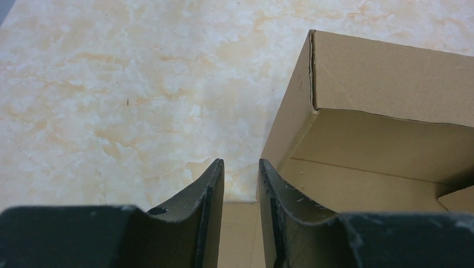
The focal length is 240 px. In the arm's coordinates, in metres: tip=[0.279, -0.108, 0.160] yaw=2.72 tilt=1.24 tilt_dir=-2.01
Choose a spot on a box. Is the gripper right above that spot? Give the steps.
Box: pixel (410, 111)
Where the gripper would land: (233, 195)
Offset right in the image ≈ 0.097 m
Offset up in the image ≈ 0.026 m
Image right, in the arm's axes = (cos(yaw), sin(yaw)) = (cos(2.72), sin(2.72)) = (-0.912, 0.409)
Image up, in the arm's axes = (-sin(yaw), cos(yaw)) = (-0.409, -0.912)
Move = offset right · image right + offset up · image up = 0.097 · (-0.912, 0.409) + 0.026 · (-0.409, -0.912) = (-0.099, 0.016) m
Target = tip + move = (0.279, -0.108) + (-0.099, 0.016) = (0.180, -0.092) m
Length of the move = √((-0.099)² + 0.016²) = 0.100 m
Lined up (within 0.02 m)? 0.100 ≥ 0.02, so no
